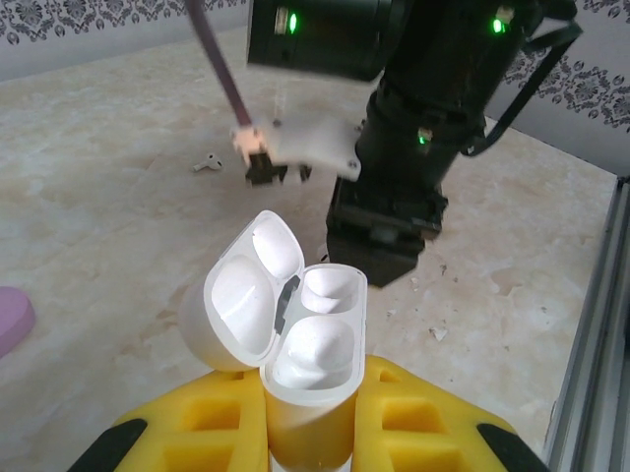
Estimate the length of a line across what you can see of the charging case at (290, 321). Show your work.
Real size ≈ 3.6 cm
Edge pixels: (212, 269), (364, 372)
Size in the image = √((364 - 212)² + (372 - 269)²) = 184 px
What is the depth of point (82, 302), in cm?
29.9
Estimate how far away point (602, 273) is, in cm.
42.2
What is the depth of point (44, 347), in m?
0.270
